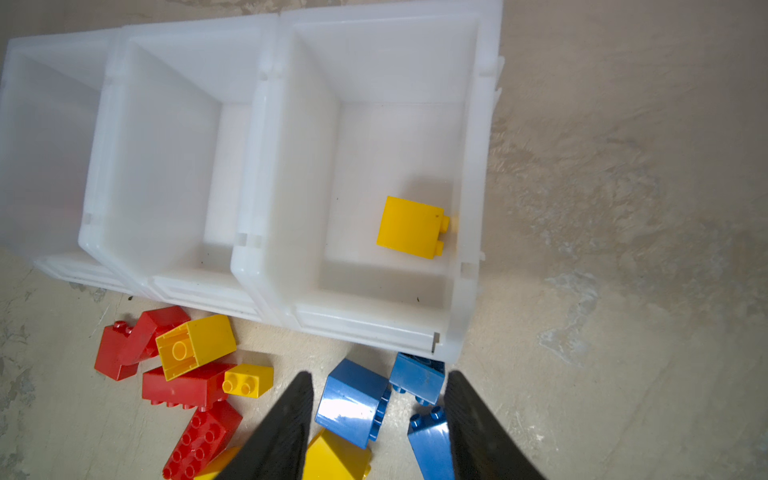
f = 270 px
From the camera's perspective, is 'to the right of the yellow lego near [414, 222]' a wrong description of where the yellow brick near [249, 381] is?
Yes
To find the yellow brick near [249, 381] in the image after spotting the yellow lego near [414, 222], should I look left or right?
Left
In image coordinates where y increases downward, which object has the smaller y value: the small blue brick near [356, 394] or the yellow lego near [414, 222]?
The yellow lego
Scanning the photo from top to bottom, which of the yellow brick near [249, 381] or the yellow lego near [414, 222] would you reach first?
The yellow lego
